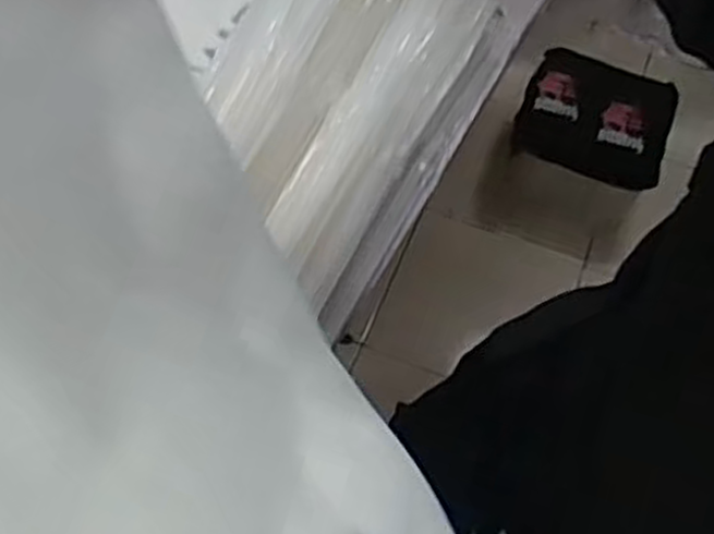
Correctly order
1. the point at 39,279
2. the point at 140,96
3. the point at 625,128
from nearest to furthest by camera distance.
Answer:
the point at 39,279
the point at 140,96
the point at 625,128

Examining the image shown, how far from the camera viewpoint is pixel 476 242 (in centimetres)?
157.3

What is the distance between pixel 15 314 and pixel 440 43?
1.440 feet

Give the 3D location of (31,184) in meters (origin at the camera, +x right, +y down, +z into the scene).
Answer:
(-0.106, -0.027, 0.277)

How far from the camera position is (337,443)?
33.4cm

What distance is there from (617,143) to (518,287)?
312mm

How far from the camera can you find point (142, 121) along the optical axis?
31.0 cm

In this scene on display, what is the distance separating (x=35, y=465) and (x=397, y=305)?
1.344m

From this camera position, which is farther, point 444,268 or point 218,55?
point 444,268

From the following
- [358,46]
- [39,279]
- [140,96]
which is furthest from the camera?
[358,46]

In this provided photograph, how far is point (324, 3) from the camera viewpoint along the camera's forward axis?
58.6 cm

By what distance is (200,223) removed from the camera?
322mm

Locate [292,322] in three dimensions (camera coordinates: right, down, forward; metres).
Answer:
(-0.025, 0.022, 0.338)

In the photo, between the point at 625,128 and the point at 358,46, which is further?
the point at 625,128

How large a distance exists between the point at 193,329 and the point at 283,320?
39 millimetres

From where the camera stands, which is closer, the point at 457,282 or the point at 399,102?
the point at 399,102

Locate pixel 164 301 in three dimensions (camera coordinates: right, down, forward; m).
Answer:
(-0.069, 0.012, 0.308)

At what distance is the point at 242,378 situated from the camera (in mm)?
321

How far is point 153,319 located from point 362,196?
0.253m

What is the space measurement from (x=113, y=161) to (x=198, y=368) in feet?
0.262

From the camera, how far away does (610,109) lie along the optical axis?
148.9 centimetres

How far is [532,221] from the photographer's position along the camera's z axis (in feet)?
5.074

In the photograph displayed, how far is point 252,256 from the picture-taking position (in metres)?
0.335
